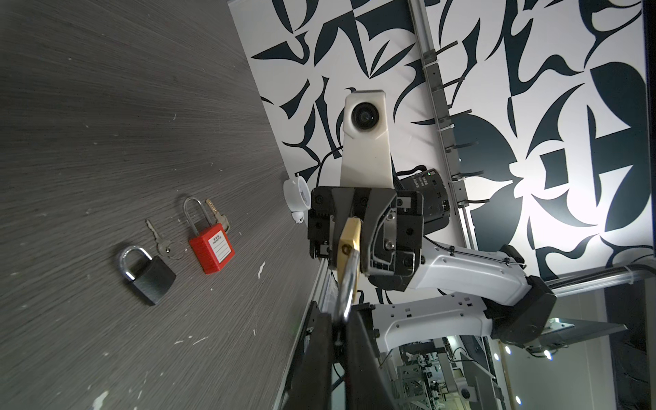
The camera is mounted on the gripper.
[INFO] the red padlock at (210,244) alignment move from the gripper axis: 5.8 inches left, 3.2 inches down
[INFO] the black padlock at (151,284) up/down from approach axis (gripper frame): 2.7 inches down
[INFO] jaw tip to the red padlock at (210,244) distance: 9.2 inches
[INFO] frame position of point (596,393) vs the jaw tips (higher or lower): lower
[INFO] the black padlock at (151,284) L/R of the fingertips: left
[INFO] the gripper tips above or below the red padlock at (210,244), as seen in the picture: below
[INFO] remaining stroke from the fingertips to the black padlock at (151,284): 3.6 inches
